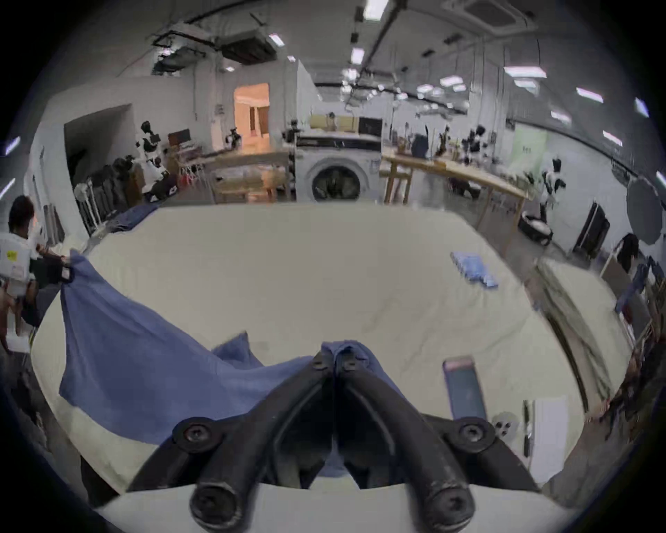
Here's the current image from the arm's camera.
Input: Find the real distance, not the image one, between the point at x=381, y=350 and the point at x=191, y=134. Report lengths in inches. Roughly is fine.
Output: approximately 273 inches
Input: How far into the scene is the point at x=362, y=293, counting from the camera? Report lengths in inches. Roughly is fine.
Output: approximately 18 inches
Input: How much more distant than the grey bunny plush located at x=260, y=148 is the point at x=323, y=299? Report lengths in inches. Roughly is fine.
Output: I'd need a view that shows the grey bunny plush, and this one doesn't.
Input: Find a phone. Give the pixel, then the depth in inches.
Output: x=465, y=391, 11 inches
